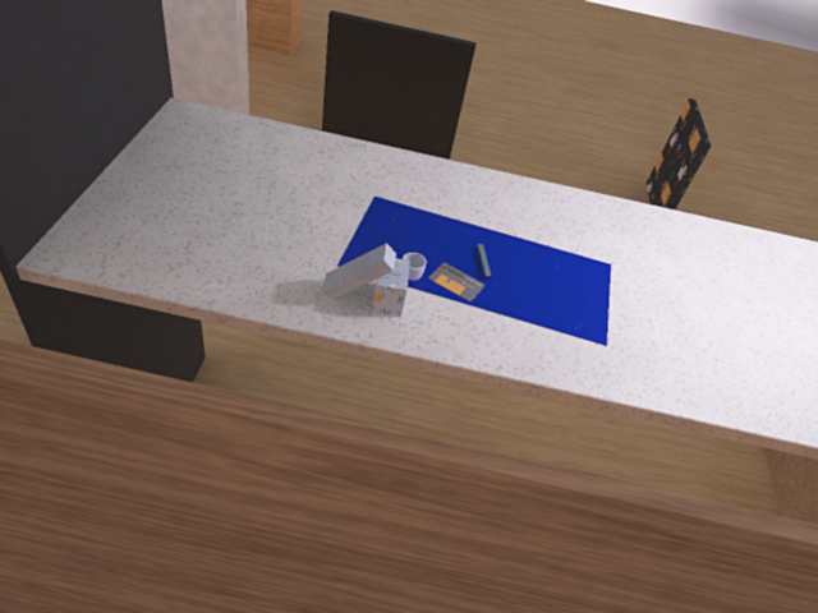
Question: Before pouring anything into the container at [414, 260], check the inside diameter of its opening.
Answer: 4 cm

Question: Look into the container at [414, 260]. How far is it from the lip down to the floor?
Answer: 3 cm

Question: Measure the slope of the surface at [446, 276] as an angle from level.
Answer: 0 deg

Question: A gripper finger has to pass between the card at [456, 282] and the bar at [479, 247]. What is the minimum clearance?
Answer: 1 cm

